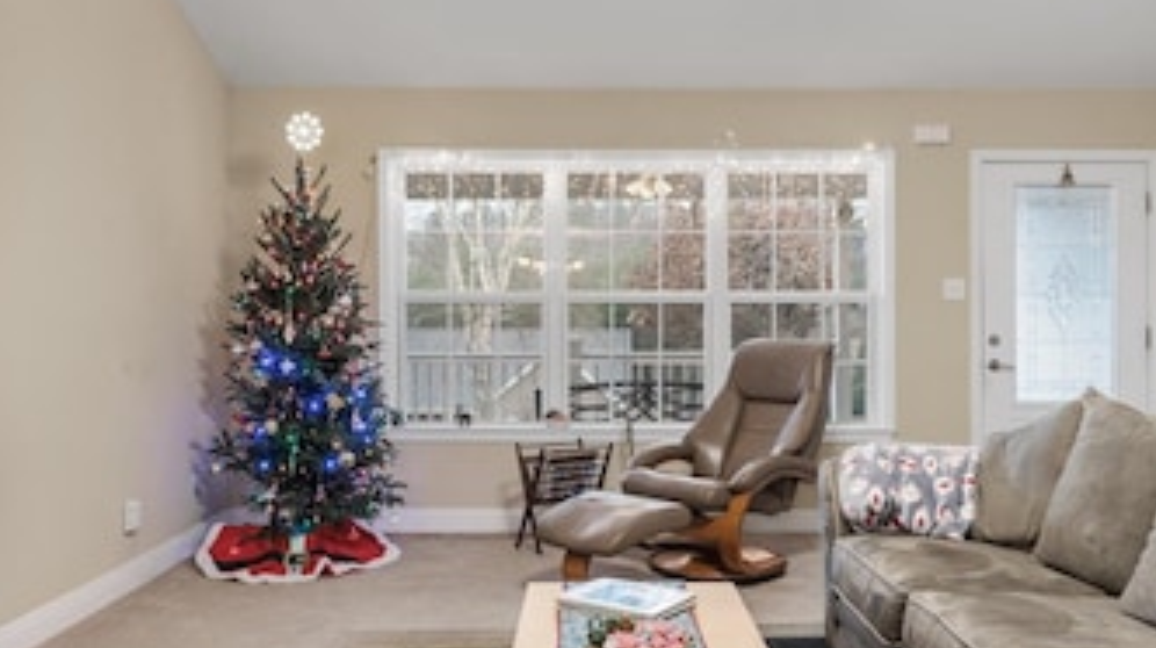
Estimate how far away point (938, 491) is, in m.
3.223
